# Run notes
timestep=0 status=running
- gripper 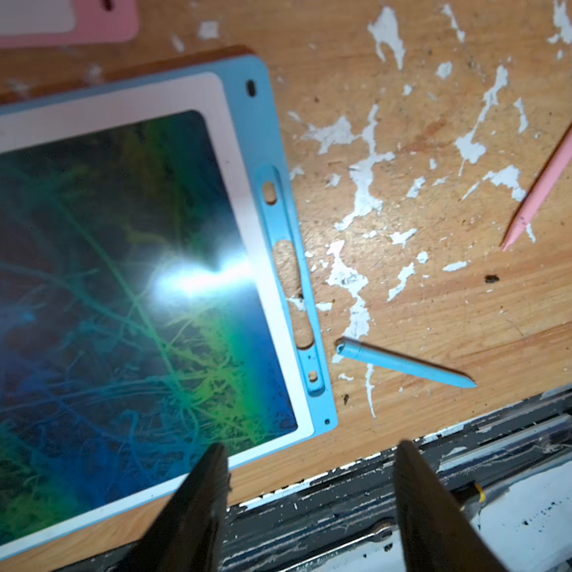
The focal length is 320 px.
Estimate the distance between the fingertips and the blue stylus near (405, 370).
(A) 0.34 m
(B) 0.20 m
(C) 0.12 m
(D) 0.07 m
(C)
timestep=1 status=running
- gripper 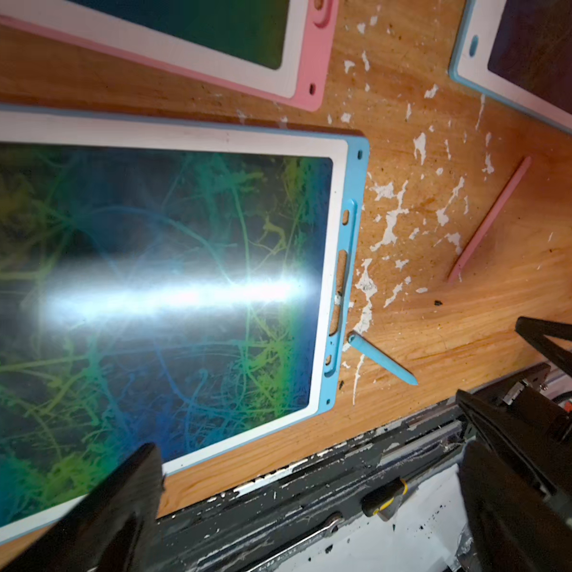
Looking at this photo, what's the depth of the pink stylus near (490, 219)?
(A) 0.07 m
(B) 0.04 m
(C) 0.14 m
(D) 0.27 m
(D)
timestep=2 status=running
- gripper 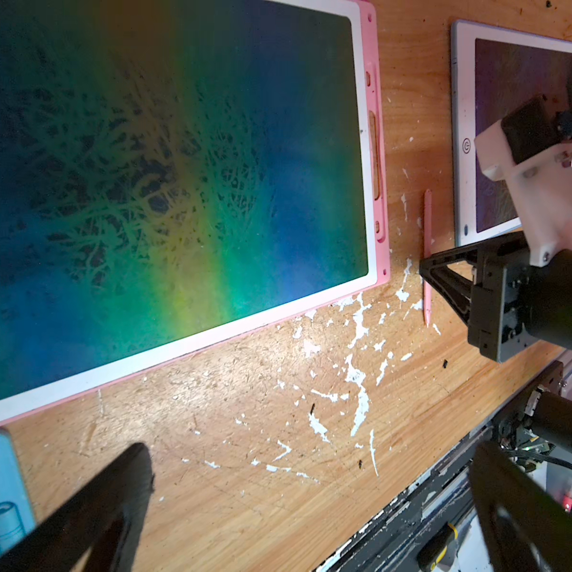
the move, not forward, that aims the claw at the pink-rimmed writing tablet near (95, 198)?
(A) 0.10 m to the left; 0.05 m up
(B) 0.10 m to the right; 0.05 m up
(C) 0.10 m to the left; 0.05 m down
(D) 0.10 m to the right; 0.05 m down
(A)
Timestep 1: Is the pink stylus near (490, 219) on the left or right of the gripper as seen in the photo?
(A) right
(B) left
(A)
